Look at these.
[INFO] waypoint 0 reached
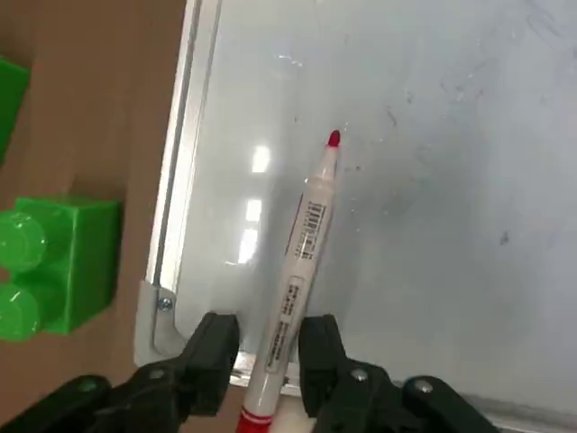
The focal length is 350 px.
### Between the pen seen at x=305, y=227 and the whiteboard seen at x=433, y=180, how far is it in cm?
6.3 cm

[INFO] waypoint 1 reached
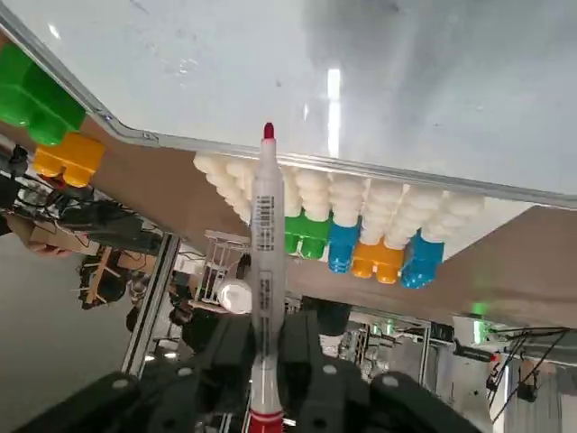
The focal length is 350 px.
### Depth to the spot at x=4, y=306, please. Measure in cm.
320.6 cm

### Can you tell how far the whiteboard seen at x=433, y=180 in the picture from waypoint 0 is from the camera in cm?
16.1 cm

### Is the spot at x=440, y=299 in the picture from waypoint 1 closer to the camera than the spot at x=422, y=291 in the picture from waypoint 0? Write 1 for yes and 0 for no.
0

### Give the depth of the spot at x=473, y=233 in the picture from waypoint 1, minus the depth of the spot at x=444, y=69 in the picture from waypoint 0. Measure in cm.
23.6 cm

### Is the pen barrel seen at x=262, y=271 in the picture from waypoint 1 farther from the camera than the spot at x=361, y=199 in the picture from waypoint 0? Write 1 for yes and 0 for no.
0

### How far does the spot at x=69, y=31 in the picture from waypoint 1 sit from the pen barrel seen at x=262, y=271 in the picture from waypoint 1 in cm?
18.4 cm

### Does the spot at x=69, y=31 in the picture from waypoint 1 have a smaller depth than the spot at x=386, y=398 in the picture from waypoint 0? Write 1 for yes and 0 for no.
0

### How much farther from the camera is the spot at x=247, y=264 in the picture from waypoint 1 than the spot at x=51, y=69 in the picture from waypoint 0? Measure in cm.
56.5 cm

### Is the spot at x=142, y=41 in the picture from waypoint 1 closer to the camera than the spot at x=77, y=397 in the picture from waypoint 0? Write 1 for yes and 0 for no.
0

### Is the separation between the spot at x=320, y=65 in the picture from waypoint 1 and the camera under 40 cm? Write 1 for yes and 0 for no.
1

